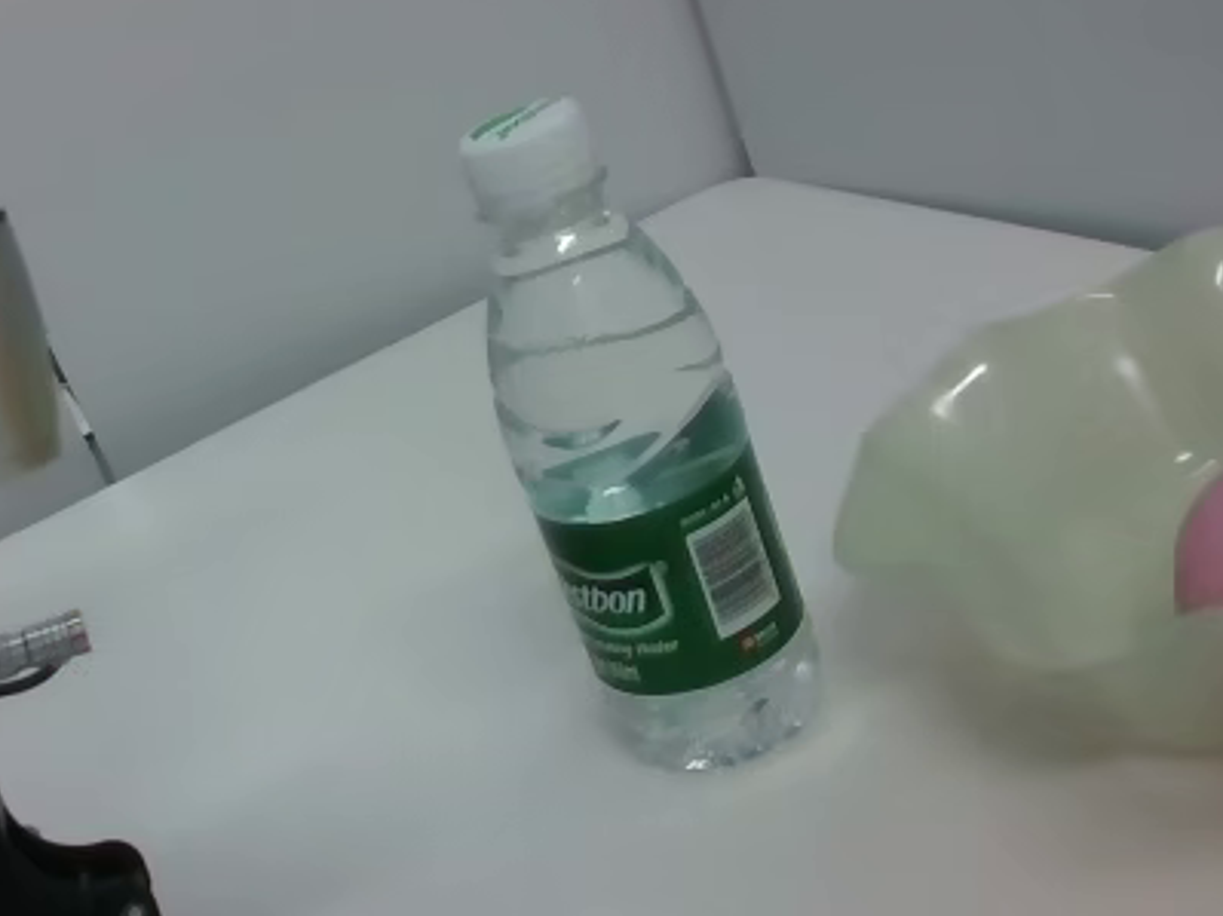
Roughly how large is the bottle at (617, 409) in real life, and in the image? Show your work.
Physical span ≈ 18.0 cm
Opposite edges: (511, 114), (744, 759)
Span in pixels = sqrt((744 - 511)^2 + (759 - 114)^2) = 686 px
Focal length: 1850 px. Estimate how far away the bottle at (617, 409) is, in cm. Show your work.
Distance = focal length * physical span / span in pixels = 1850 * 18.0 / 686 = 48.5 cm
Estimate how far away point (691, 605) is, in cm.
46.6
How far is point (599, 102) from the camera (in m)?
0.906
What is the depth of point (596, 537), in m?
0.465
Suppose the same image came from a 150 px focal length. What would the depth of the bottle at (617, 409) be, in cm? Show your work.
Distance = focal length * physical span / span in pixels = 150 * 18.0 / 686 = 3.9 cm
